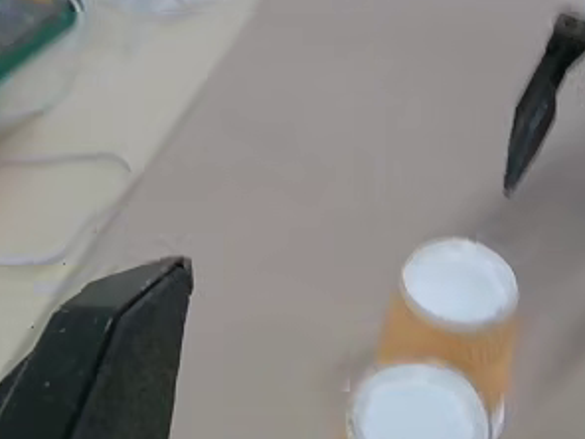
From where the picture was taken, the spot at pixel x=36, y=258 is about 46.4 centimetres away.
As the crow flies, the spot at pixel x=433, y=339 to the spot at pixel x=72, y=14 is 49.9 centimetres.
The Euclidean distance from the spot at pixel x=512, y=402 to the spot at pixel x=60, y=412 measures 35.6 centimetres.
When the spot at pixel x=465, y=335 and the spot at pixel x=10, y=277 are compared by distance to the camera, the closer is the spot at pixel x=465, y=335.
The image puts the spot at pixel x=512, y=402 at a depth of 38.9 centimetres.
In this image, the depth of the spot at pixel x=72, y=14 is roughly 69.3 centimetres.
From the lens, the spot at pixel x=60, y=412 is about 6.7 centimetres away.
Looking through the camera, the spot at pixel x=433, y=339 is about 32.6 centimetres away.
